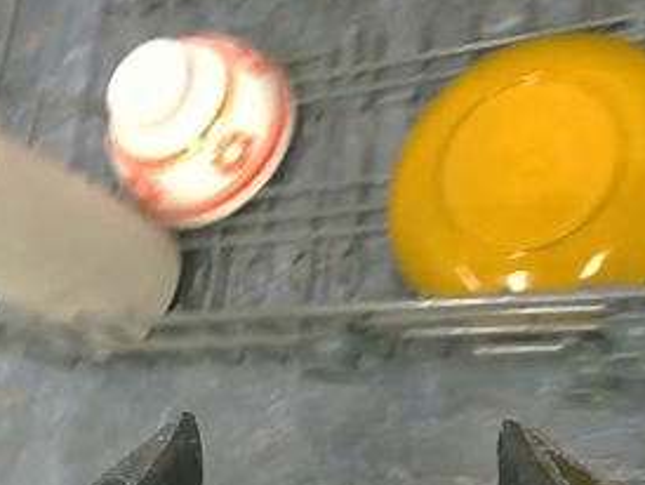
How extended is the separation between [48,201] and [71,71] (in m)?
0.237

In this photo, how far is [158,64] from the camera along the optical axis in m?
0.493

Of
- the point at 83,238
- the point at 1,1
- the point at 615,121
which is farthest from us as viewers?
the point at 1,1

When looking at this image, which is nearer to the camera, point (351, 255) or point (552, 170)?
point (552, 170)

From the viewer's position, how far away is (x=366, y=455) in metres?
0.435

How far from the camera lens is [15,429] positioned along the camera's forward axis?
21.97 inches

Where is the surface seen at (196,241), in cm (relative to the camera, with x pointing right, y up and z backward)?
(-7.0, 0.0, -52.1)

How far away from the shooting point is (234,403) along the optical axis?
1.588 ft

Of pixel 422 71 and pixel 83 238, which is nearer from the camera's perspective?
pixel 83 238

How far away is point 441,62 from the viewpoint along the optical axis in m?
0.495

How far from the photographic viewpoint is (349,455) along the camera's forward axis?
0.439 metres

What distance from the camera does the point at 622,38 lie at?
1.456ft

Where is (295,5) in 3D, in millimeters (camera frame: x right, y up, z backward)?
(-16, 141, -564)

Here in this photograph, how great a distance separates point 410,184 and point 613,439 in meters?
0.151

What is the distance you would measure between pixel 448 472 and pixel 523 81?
0.183 meters

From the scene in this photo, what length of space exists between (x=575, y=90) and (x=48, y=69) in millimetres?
401

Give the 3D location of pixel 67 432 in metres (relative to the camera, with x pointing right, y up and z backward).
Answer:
(-0.149, -0.111, -0.537)

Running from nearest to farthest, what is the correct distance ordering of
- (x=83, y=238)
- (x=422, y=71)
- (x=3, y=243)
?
(x=3, y=243), (x=83, y=238), (x=422, y=71)

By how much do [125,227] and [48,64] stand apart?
23.5cm

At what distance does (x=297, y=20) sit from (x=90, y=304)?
21.3 centimetres

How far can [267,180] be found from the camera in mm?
507

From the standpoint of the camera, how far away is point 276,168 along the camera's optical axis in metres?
0.524
